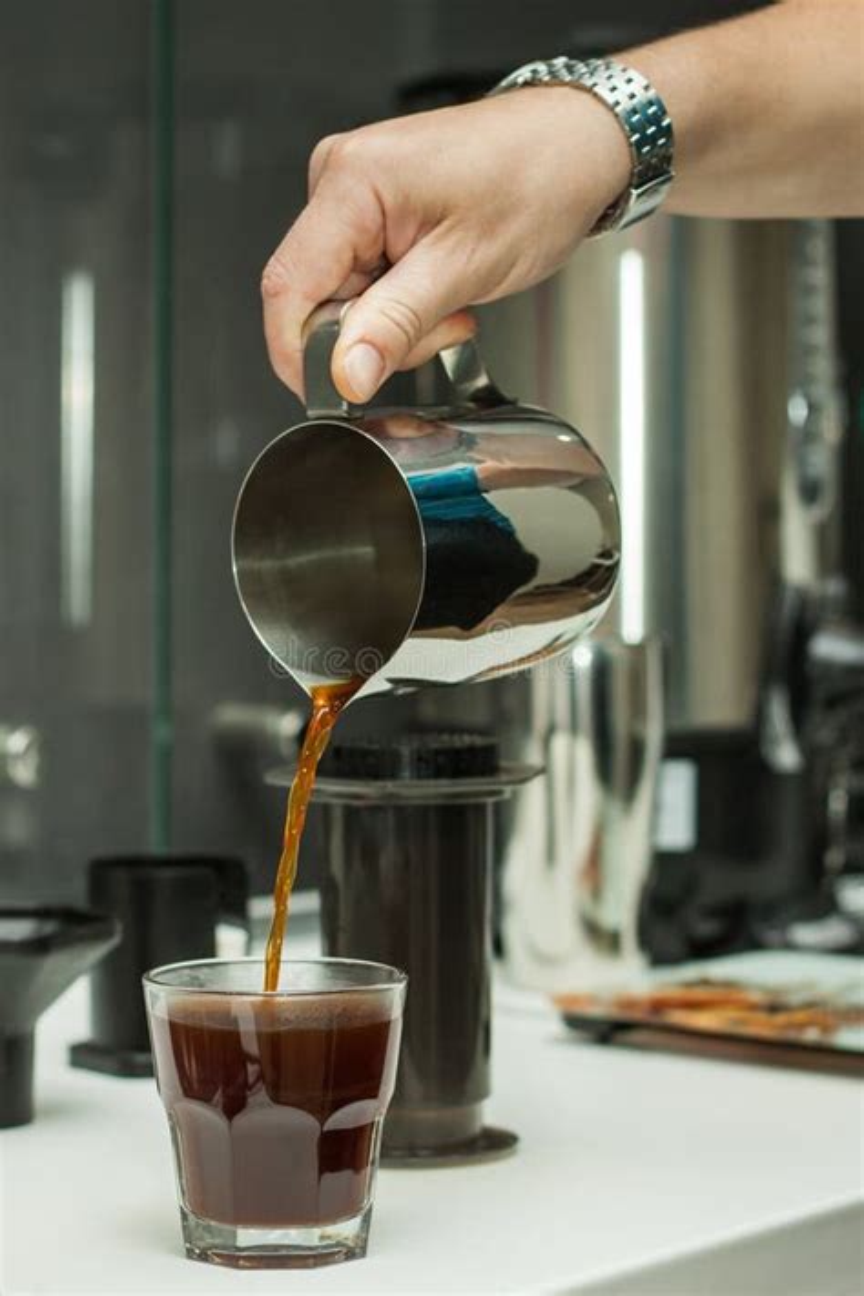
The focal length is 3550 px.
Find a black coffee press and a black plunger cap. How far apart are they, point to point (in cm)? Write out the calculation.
Black coffee press: pixel (421, 919), depth ≈ 118.6 cm
Black plunger cap: pixel (414, 757), depth ≈ 118.1 cm
Difference across the image ≈ 5.4 cm
Depth difference = 118.6 − 118.1 = 0.5 cm
Total distance = √(difference across the image² + depth difference²) = √(5.4² + 0.5²) = 5.4 cm
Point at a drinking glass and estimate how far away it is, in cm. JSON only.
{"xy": [276, 1101], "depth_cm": 102.9}
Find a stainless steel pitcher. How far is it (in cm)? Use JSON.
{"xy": [423, 533], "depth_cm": 106.2}
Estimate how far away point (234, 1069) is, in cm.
102.9
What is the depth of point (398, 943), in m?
1.19
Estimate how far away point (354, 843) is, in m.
1.20
